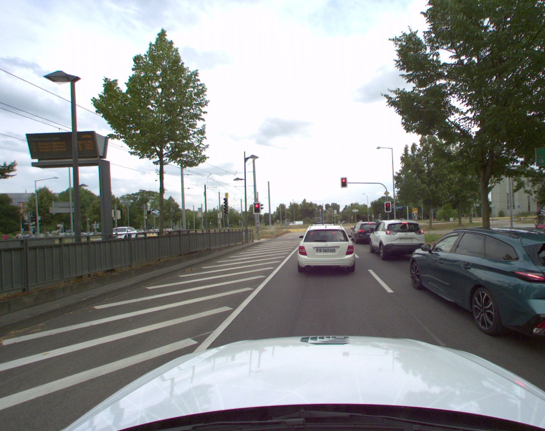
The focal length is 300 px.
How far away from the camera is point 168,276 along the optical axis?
927 cm

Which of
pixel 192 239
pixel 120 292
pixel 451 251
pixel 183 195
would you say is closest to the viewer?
pixel 451 251

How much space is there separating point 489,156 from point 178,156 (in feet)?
38.0

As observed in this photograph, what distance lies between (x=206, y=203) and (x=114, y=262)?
6.56 meters

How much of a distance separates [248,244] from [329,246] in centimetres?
1218

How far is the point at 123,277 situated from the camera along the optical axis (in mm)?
8279

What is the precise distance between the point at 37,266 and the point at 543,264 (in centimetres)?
806

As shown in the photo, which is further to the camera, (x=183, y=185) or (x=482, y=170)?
(x=183, y=185)

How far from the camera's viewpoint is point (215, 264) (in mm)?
11655

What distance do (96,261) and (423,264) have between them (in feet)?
24.5

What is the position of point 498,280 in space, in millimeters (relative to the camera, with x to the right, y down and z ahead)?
(2889, 813, 3348)

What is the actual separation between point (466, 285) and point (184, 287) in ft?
20.3

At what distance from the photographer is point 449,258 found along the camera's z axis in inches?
183

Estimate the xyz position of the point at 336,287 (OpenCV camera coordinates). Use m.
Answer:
(1.60, 1.74, 7.08)

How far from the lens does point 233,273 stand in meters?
9.43

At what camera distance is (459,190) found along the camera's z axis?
37.6 m

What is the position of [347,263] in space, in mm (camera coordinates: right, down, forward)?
(2159, 1337, 8139)

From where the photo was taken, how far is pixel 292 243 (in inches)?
823

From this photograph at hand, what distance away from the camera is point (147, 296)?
671cm

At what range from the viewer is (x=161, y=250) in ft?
34.2

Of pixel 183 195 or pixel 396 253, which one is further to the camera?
pixel 183 195

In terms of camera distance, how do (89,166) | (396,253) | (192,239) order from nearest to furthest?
(89,166)
(396,253)
(192,239)

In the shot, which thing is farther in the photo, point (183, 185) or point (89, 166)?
point (183, 185)
